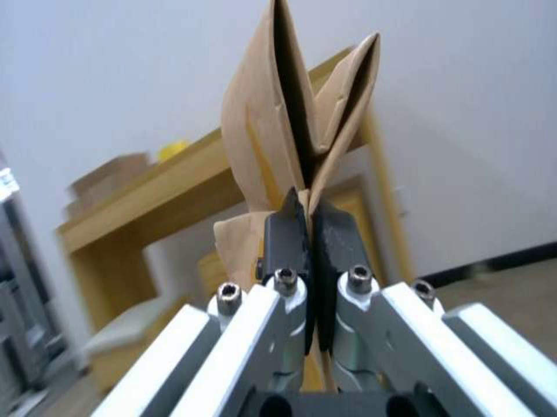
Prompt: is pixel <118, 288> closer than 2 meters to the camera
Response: Yes

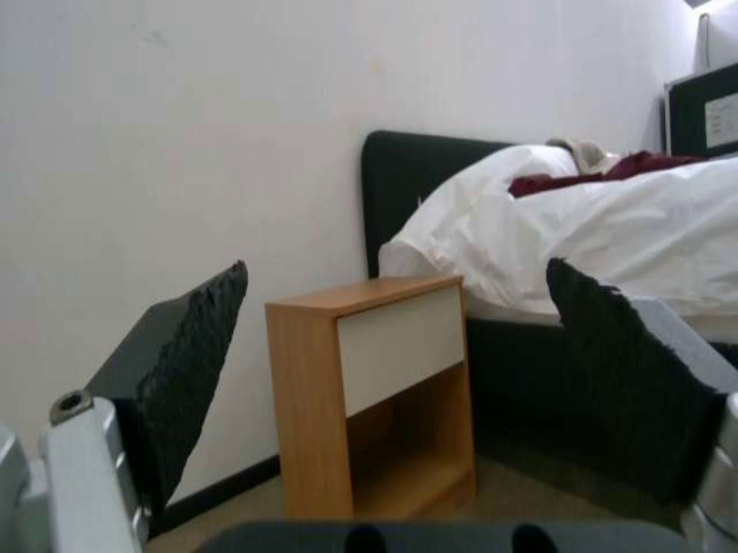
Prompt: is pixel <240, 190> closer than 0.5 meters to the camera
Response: No

